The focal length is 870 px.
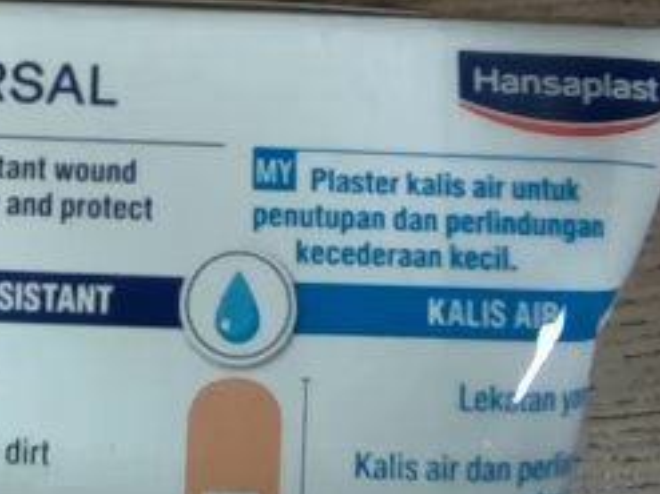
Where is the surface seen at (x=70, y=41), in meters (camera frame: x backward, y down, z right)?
(-0.060, -0.015, -0.019)

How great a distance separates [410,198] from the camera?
6.7 cm

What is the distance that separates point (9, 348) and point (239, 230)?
1.9 cm

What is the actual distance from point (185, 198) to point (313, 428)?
0.02 meters

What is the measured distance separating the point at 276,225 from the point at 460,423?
2.0 centimetres

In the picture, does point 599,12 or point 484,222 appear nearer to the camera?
point 484,222

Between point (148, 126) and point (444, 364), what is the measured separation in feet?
0.09

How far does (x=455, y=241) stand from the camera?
0.223 ft

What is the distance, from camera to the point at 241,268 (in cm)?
6.4

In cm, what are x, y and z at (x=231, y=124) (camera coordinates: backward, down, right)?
(-6.3, -0.9, -0.7)

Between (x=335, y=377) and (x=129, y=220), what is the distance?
19 millimetres

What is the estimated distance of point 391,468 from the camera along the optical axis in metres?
0.07

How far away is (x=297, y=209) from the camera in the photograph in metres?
0.07

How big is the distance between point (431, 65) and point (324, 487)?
0.03m

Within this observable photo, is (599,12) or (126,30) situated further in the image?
(599,12)

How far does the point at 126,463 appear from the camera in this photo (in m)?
0.06

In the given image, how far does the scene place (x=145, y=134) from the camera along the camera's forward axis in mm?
62

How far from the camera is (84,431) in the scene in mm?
63

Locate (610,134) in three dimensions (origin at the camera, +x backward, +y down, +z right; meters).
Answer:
(-0.070, -0.009, 0.020)

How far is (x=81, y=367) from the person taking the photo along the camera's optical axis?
0.06m
